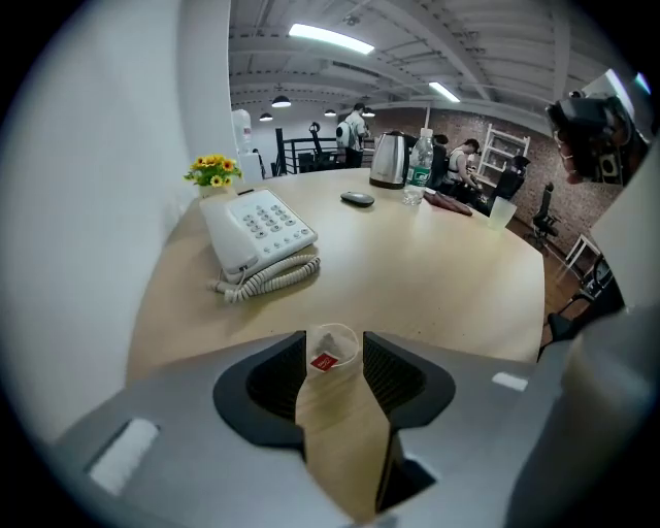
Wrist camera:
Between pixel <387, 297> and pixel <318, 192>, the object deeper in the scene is pixel <318, 192>.
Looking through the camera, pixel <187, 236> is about 29.7 centimetres away.
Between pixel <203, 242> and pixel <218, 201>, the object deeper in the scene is pixel <203, 242>.
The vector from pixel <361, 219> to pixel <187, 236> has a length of 42.9 centimetres.
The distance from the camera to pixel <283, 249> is 23.2 centimetres.
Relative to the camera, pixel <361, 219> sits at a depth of 35.8 centimetres.
